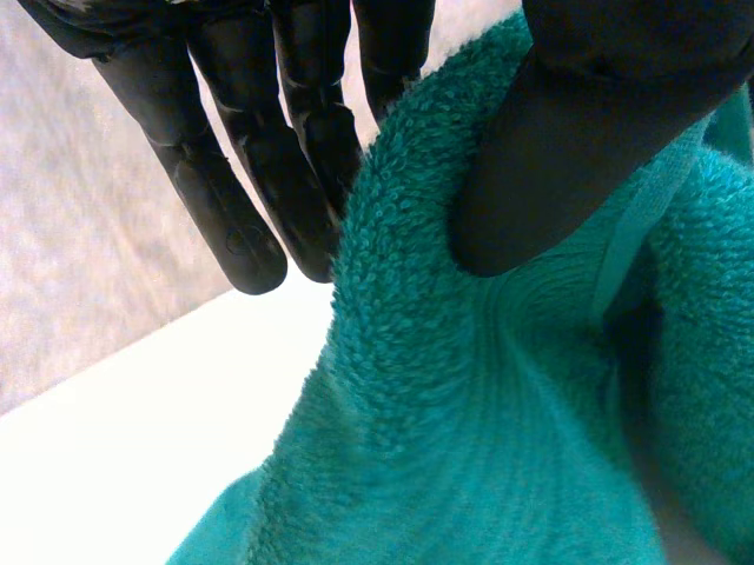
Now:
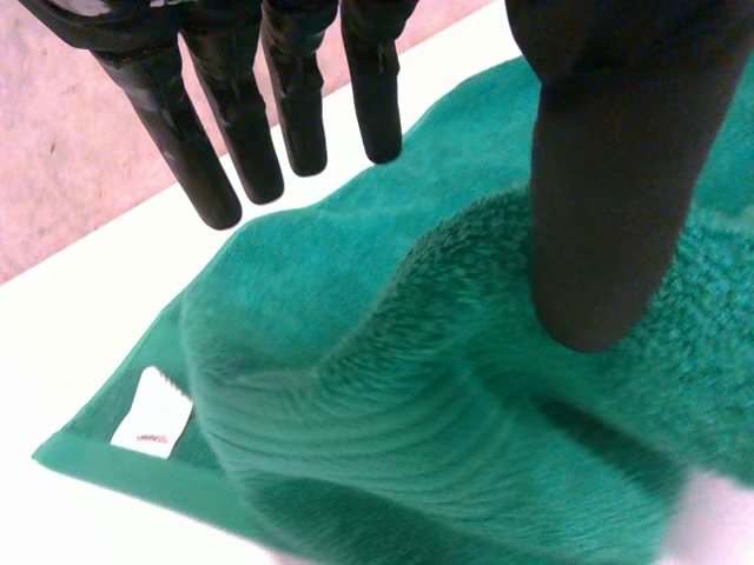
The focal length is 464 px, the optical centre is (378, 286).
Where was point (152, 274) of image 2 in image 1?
[25, 492]
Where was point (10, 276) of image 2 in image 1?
out of view
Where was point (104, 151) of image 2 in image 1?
[11, 345]
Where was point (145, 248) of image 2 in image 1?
[30, 455]
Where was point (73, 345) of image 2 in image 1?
out of view
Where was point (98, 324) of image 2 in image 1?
out of view
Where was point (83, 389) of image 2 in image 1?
out of view
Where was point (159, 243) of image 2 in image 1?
[47, 448]
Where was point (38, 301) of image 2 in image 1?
out of view
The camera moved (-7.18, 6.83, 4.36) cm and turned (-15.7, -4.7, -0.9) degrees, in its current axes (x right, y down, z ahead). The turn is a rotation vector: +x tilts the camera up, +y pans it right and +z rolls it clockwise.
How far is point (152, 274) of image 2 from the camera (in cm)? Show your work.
In image 1: (25, 492)
Lens distortion: small
Corrected for the turn = (25, 492) rotated by (15.7, 4.7, 0.9) degrees = (102, 342)
Disparity in y = 342 - 274 = 68 px
Pixels from centre = 342 - 286 = 56 px
Depth = (focal length * move down - pixels from centre * move ahead) / disparity = (464 * 6.83 - 56 * 4.36) / 68 = (3169.12 - 244.16) / 68 = 2924.96 / 68 = 43.0 cm
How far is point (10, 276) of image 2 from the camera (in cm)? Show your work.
In image 1: out of view, so can't triangulate
Depth: about 53.6 cm
